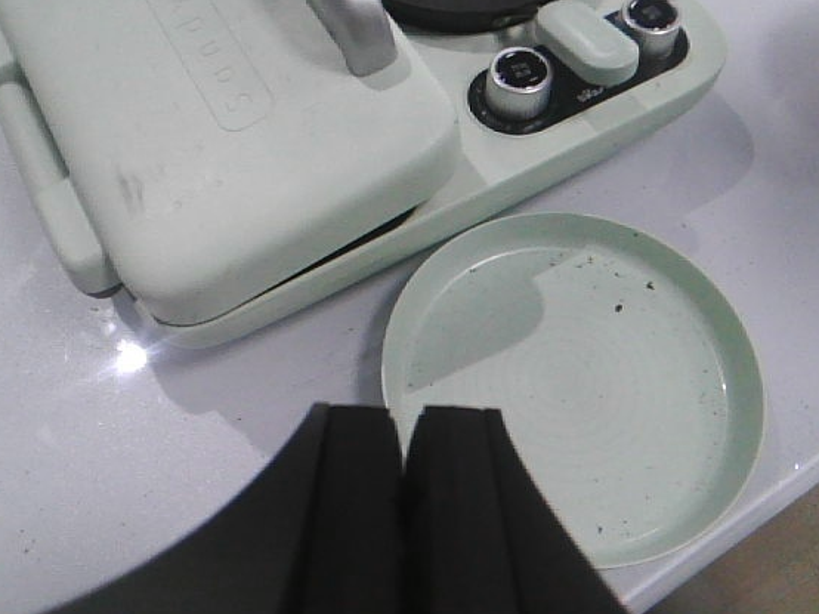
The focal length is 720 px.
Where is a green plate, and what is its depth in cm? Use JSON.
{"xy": [702, 460], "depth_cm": 35.0}
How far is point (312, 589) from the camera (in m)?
0.07
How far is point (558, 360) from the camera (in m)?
0.38
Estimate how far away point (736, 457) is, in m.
0.34
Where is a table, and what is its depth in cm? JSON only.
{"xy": [36, 415], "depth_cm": 36.7}
